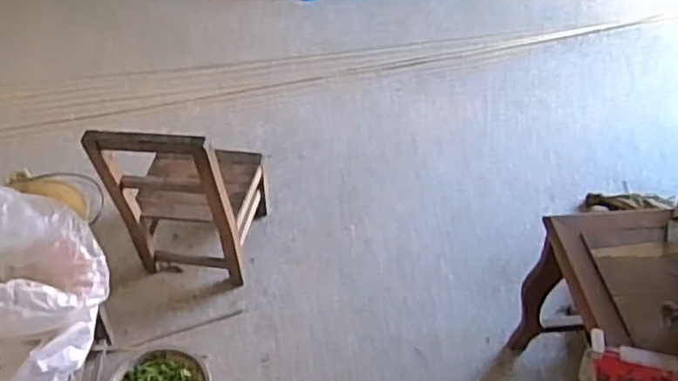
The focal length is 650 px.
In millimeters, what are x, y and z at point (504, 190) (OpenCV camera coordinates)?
(556, 1, 2210)

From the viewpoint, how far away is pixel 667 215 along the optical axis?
147.5 cm

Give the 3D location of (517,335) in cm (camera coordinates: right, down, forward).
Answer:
(47.1, 38.2, 173.4)

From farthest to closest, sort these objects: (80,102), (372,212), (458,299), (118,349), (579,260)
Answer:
(80,102) → (372,212) → (458,299) → (118,349) → (579,260)

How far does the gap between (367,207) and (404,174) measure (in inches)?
8.34

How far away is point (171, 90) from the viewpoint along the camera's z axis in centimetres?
255.1

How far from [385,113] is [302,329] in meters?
1.01

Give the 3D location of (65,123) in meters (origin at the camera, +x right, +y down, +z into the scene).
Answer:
(-1.016, -0.249, 2.399)

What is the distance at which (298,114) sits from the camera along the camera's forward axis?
2.44 metres

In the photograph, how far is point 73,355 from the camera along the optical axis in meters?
1.39

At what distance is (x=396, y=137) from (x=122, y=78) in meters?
1.13

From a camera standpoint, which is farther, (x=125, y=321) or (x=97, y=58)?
(x=97, y=58)

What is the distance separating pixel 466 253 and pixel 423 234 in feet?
0.47

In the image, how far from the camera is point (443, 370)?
171.7 centimetres

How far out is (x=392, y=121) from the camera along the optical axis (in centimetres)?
246.2

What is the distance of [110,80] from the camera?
2584mm

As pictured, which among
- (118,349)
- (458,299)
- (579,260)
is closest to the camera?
(579,260)

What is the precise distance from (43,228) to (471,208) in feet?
4.31

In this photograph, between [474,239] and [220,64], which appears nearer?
[474,239]

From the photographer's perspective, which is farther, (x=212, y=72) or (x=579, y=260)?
(x=212, y=72)

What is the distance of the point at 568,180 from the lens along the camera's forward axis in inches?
90.61

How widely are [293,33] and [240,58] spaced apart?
0.923ft

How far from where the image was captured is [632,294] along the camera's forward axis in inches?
51.15
